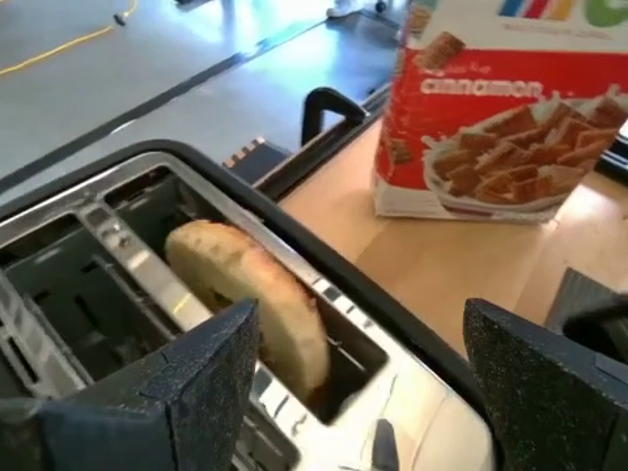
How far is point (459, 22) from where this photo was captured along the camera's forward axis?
0.288 metres

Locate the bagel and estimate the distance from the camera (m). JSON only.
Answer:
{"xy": [275, 291], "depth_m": 0.166}

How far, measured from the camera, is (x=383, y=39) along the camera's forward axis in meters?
2.497

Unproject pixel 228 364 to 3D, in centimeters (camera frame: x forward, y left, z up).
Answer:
(8.2, 1.7, -2.5)

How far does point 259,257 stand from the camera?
0.569 feet

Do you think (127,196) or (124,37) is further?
(124,37)

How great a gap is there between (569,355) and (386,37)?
2.755 meters

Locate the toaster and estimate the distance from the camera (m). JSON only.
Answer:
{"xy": [96, 281], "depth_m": 0.183}

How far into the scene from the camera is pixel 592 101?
340 mm

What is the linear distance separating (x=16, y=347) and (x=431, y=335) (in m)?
0.157

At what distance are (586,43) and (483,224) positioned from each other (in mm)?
190

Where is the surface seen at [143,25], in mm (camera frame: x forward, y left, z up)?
(2368, 951, 1170)

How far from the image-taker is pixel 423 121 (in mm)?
348

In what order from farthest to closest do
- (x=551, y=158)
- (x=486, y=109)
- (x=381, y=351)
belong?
(x=551, y=158) > (x=486, y=109) > (x=381, y=351)

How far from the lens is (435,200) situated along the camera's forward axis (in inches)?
16.38

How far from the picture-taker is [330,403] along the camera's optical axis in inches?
5.96

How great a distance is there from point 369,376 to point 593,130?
331mm

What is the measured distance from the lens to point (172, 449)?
0.199 feet

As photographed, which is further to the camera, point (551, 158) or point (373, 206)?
point (373, 206)
